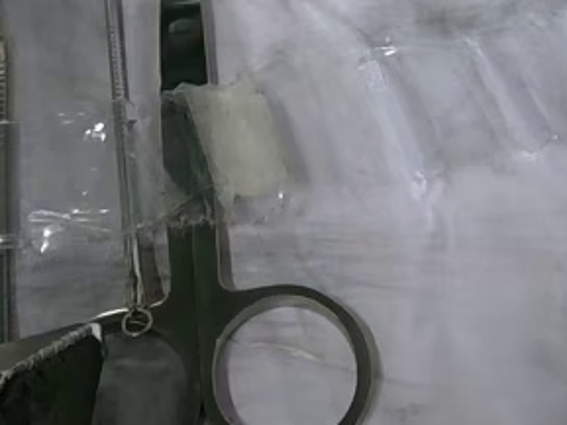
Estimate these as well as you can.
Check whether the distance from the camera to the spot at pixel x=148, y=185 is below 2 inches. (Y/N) N
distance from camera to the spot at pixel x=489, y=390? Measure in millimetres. around 99 millimetres
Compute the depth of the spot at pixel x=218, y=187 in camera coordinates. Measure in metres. around 0.122 metres
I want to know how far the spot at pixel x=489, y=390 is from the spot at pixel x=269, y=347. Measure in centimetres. around 3.0 centimetres
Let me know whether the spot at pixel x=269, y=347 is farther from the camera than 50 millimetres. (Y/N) Y
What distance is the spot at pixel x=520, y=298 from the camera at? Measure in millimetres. around 107 millimetres
